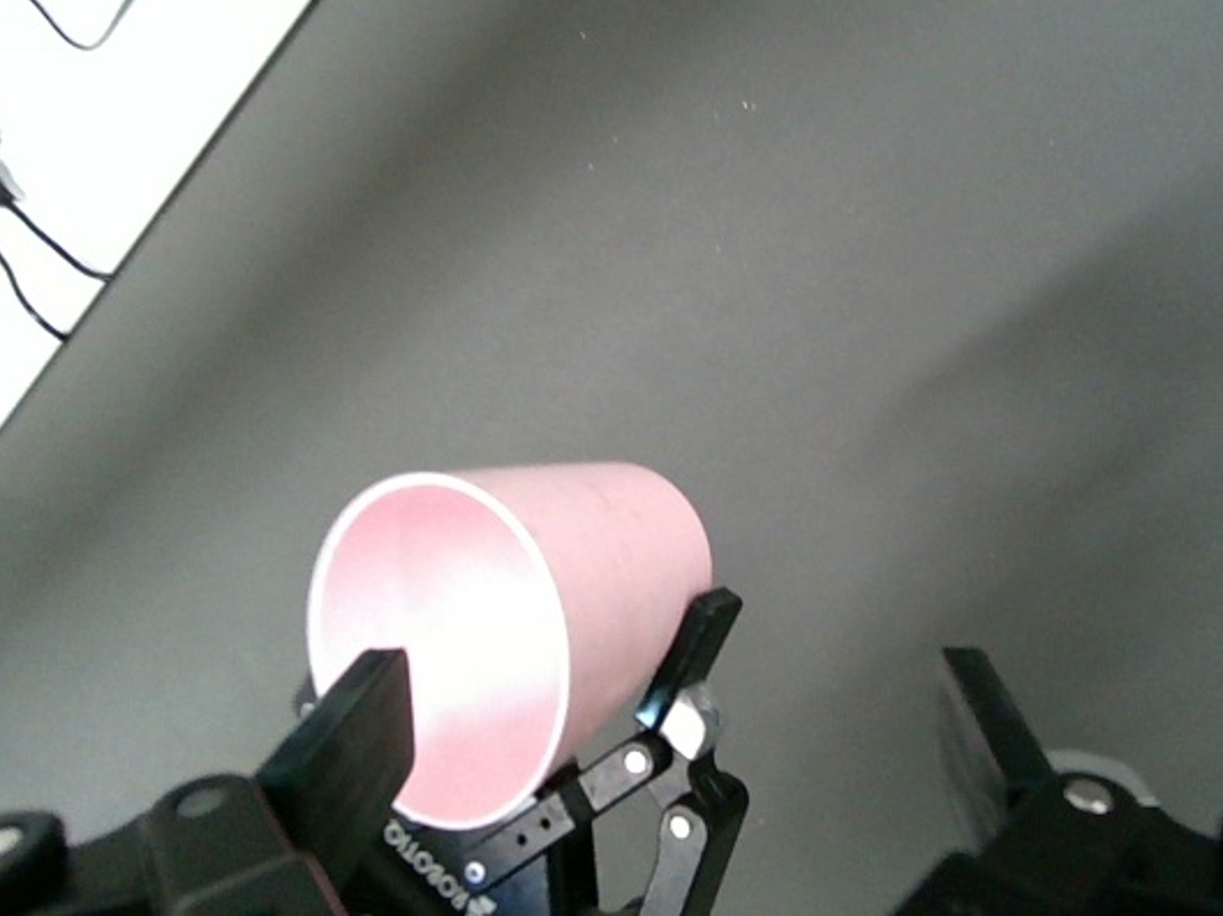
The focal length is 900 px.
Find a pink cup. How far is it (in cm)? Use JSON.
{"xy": [521, 662], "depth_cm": 25.1}
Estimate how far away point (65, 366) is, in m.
0.687
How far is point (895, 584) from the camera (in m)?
0.512
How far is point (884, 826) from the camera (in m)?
0.543
